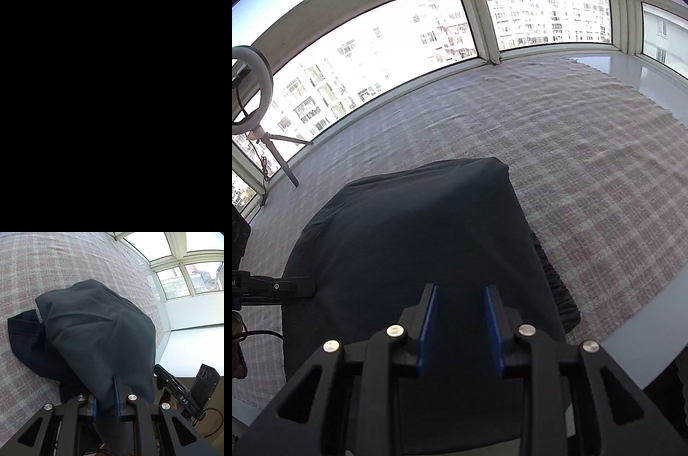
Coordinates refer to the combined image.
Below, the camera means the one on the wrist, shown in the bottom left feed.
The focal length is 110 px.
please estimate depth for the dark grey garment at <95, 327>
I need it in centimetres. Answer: 11.8 cm
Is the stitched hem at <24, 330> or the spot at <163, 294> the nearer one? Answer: the stitched hem at <24, 330>
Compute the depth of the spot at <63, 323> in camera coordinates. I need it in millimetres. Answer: 98 mm
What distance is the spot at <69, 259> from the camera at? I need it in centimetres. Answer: 18.1 cm
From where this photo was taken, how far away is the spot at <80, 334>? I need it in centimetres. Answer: 10.3 cm
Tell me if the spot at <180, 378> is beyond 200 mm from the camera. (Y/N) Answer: Y
